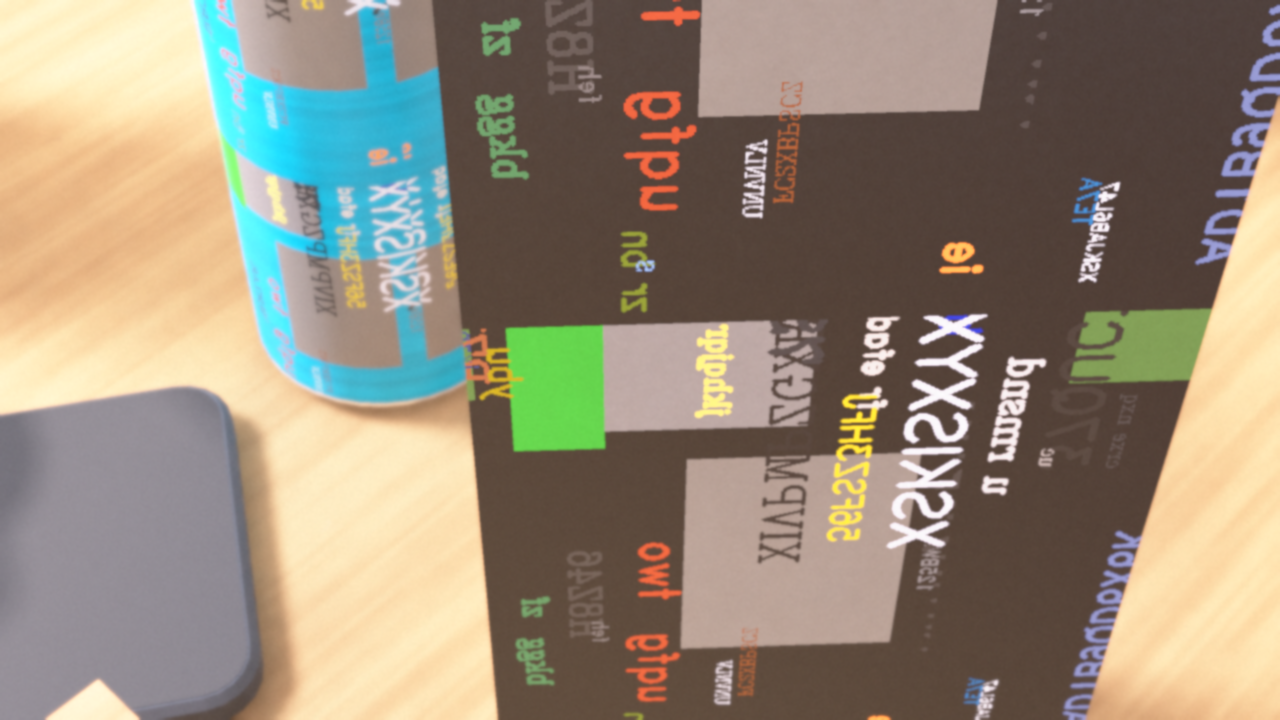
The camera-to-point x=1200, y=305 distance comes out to 20.1 cm.
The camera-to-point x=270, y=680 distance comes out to 36.3 cm.
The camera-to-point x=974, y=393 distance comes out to 21.0 cm.
